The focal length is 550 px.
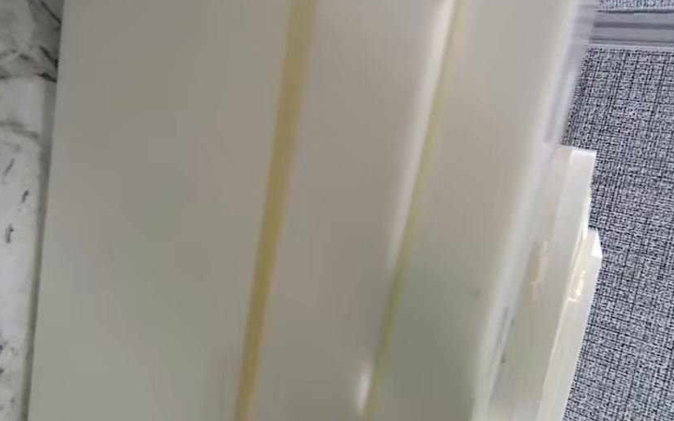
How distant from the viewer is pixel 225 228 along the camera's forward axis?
0.099 m

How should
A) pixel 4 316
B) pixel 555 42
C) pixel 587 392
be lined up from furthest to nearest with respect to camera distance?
pixel 587 392
pixel 4 316
pixel 555 42

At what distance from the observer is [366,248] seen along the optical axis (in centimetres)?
9.3

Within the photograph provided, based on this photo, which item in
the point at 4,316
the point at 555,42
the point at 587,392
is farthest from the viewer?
the point at 587,392

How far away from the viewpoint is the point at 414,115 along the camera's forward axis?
0.087 metres

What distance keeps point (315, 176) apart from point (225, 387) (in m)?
0.042

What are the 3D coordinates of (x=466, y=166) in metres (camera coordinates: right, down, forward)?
(0.019, -0.006, 0.090)

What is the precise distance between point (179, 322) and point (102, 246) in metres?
0.024

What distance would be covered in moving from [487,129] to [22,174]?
0.321 feet

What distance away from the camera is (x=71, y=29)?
109 millimetres

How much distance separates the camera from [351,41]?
8.7cm

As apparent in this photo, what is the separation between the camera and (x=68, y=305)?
0.118 m

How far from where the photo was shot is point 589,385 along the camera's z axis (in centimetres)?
78.9

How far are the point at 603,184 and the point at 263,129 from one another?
0.799 meters

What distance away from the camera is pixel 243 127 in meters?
0.095

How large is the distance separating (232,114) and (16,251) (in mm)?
67

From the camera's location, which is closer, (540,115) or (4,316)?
(540,115)

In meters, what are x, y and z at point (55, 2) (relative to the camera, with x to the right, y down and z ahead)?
(-0.064, -0.045, 0.114)

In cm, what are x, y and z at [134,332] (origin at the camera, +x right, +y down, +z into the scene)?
(-4.3, 2.4, 11.0)

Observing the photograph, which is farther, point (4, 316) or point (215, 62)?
point (4, 316)

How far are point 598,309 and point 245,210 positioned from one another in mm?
785

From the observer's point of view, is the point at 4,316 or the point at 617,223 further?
the point at 617,223

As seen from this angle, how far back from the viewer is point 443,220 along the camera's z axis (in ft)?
0.301
